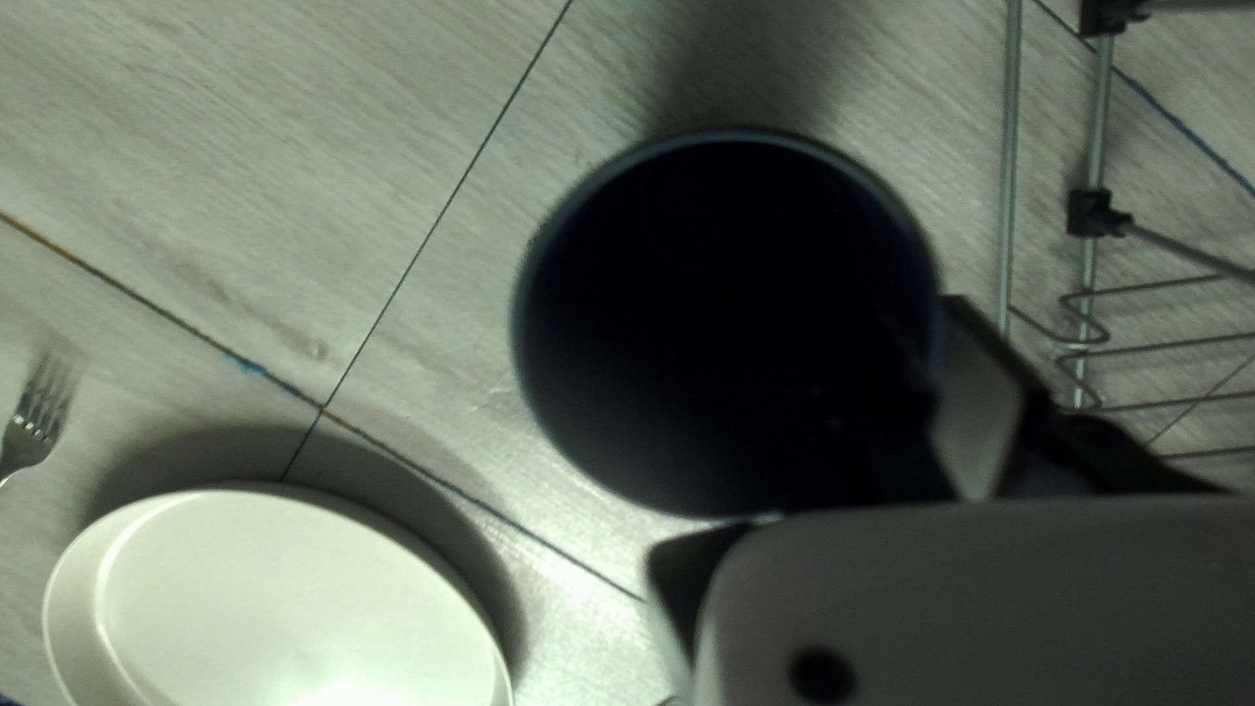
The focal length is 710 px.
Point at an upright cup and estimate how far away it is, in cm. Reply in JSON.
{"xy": [555, 433], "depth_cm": 15.2}
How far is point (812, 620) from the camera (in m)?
0.074
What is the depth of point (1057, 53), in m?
0.248
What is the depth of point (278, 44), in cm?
26.6
